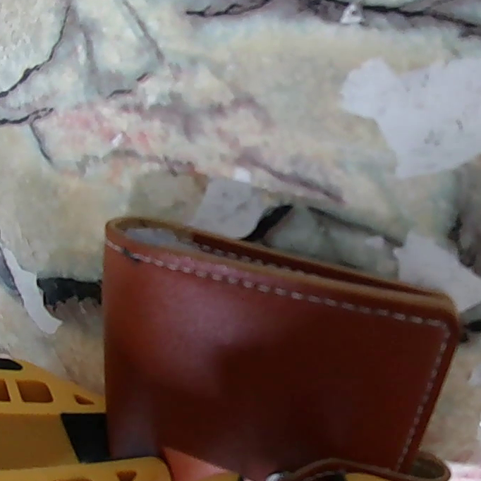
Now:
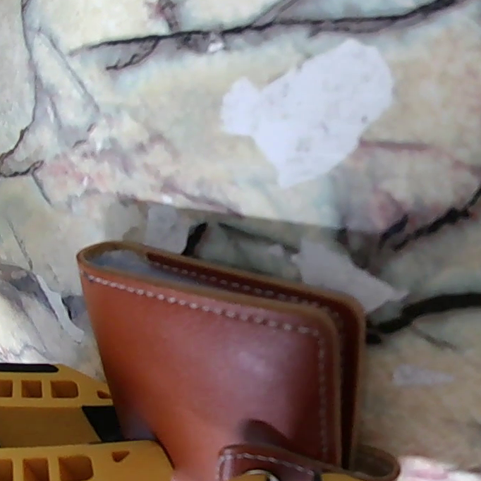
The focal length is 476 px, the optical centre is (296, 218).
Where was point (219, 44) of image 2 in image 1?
[357, 18]
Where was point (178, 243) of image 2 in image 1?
[243, 225]
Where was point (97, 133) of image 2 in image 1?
[153, 85]
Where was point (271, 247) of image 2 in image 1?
[370, 238]
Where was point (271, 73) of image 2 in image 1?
[413, 61]
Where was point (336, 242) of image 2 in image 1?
[447, 239]
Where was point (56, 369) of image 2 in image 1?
[18, 365]
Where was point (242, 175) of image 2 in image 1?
[355, 158]
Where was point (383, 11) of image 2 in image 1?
out of view
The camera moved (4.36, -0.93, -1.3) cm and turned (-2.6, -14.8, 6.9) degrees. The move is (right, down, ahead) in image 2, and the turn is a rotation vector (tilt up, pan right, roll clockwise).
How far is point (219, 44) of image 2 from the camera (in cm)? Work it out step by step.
Match in image 1: (357, 18)
Lens distortion: too large to triangulate
Depth: about 9.1 cm
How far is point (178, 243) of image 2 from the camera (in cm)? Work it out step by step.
Match in image 1: (243, 225)
Lens distortion: small
With the camera's turn undone = (243, 225) rotated by (2.6, 14.8, -6.9) degrees = (366, 202)
Shift in x = 366 - 178 = 188 px
Pixels from centre = 366 - 296 = 70 px
Depth = (focal length * move right - pixels from centre * move ahead) / shift = (476 * 4.36 - 70 * (-1.3)) / 188 = (2075.36 - (-91)) / 188 = 2166.36 / 188 = 11.5 cm
